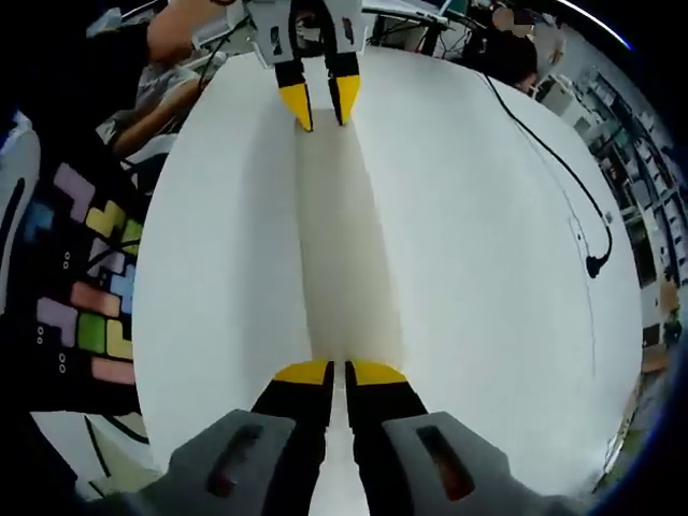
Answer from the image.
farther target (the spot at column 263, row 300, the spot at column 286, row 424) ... spot at column 263, row 300
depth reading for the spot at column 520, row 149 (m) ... 0.249
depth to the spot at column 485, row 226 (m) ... 0.191
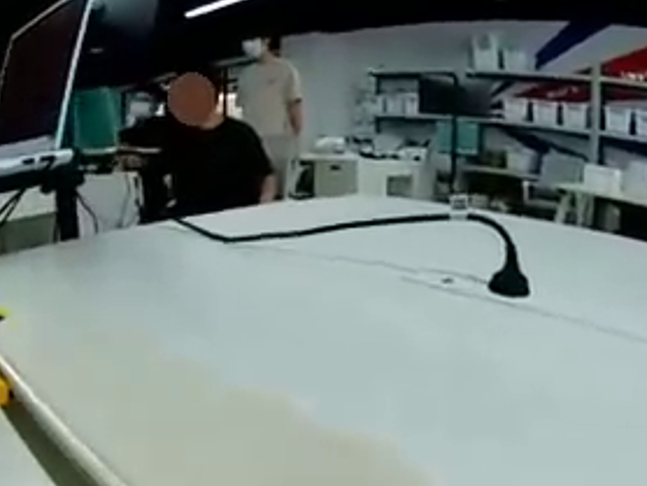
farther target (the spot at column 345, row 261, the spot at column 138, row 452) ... spot at column 345, row 261
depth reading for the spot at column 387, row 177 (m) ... 3.767
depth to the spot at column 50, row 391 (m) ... 0.156
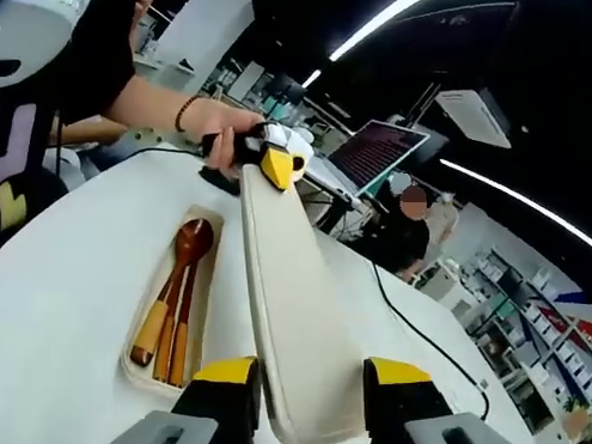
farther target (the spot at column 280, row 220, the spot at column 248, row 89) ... spot at column 248, row 89
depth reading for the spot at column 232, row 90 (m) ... 4.648
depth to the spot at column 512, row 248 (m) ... 3.763
